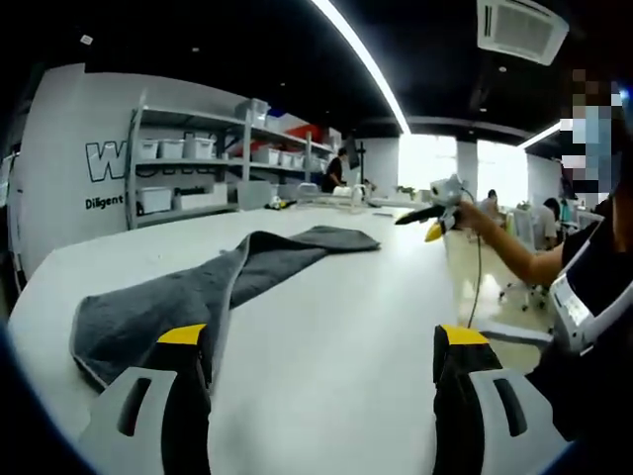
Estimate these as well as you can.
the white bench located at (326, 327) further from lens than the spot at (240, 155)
No.
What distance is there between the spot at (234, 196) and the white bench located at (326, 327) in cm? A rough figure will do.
304 cm.
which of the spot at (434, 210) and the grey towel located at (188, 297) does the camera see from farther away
The spot at (434, 210).
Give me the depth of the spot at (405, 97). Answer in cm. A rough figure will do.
363 cm.
